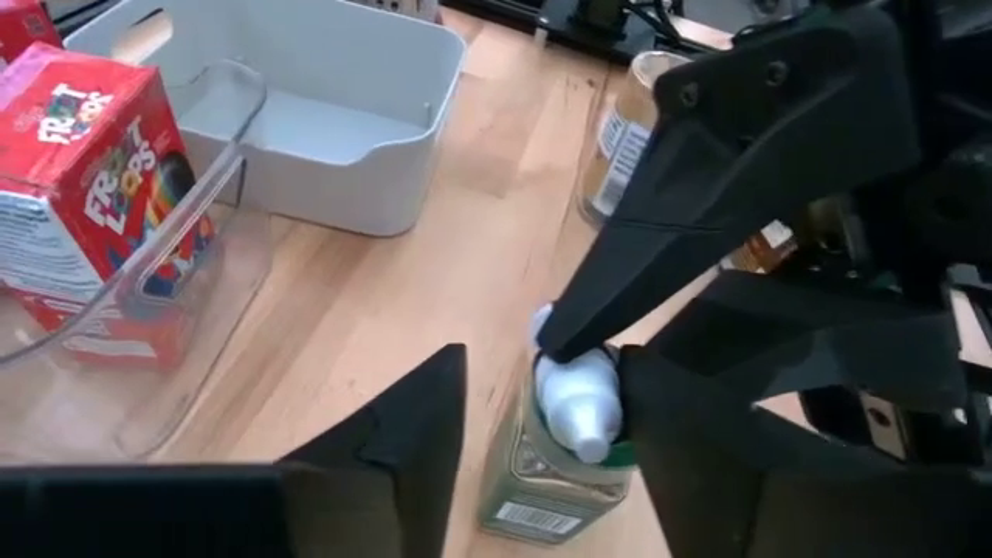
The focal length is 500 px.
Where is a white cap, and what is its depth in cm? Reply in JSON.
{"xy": [577, 406], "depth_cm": 9.7}
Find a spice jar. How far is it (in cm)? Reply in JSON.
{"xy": [546, 481], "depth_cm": 16.4}
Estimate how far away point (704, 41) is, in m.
0.602
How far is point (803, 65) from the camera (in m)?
0.094
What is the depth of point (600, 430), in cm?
9.4
